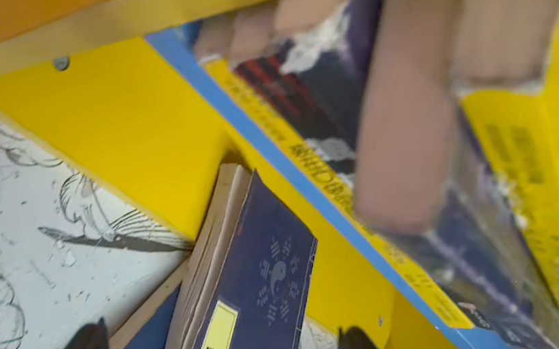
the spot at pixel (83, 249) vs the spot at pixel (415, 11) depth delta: 6.3 inches
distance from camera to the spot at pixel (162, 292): 11.0 inches
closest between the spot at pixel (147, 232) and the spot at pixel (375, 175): the spot at pixel (375, 175)
